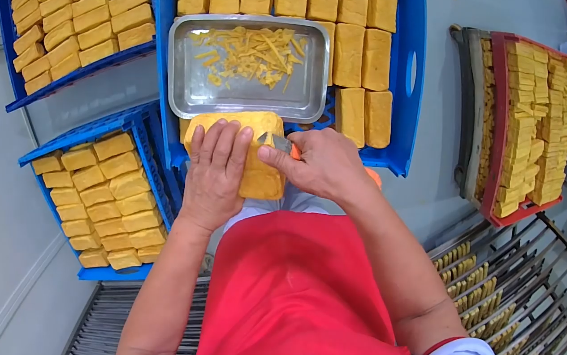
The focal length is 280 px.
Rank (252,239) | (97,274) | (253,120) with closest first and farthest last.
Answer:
(253,120) → (252,239) → (97,274)

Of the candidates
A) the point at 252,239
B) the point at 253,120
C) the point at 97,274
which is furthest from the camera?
the point at 97,274

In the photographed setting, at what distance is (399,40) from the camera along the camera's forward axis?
22.57 inches

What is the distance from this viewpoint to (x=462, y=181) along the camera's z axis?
110.1cm

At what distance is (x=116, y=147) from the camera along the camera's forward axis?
26.95 inches

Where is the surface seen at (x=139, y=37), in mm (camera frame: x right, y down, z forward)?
(-391, -417, 638)

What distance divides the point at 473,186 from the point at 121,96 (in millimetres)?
1518

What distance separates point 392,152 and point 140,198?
726 millimetres

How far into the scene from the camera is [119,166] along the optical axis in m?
0.705

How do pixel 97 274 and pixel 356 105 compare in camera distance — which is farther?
pixel 97 274

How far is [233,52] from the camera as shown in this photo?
1.660 feet

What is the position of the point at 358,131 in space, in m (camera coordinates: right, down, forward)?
(0.174, -0.105, 0.611)

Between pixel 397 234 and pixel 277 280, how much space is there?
237 mm

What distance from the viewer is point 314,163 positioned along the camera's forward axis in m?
0.325

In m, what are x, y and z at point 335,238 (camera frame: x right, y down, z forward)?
(0.116, 0.129, 0.581)

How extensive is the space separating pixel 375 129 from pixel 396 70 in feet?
0.538

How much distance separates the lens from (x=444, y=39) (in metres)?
0.894

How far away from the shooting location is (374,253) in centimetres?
31.4

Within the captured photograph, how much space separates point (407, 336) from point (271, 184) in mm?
281

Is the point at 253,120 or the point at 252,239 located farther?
the point at 252,239

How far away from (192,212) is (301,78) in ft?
1.160

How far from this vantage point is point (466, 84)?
0.939 meters
